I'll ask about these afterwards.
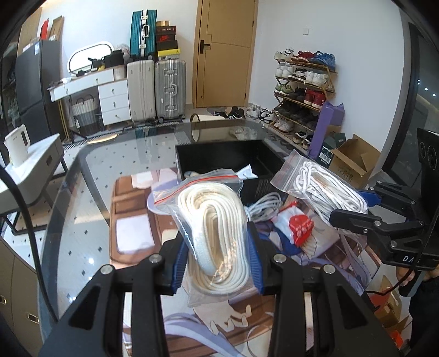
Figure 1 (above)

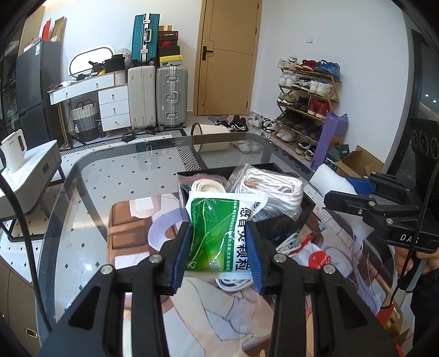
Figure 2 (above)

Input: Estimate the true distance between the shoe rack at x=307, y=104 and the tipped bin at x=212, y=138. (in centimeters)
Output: 134.1 centimeters
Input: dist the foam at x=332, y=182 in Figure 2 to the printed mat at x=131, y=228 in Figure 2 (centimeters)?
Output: 28.0 centimeters
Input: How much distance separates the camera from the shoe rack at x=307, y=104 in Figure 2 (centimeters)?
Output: 136.9 centimeters
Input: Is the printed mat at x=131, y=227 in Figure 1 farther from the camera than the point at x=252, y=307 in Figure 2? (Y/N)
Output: Y
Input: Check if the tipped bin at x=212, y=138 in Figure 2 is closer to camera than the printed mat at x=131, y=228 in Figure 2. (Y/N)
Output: N
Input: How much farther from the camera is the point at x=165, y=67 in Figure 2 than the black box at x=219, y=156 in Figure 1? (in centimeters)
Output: 107.3 centimeters
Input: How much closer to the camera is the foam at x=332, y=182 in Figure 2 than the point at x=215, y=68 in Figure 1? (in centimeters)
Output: 187.8 centimeters
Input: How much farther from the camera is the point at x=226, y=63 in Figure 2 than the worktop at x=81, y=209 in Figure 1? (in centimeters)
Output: 172.2 centimeters
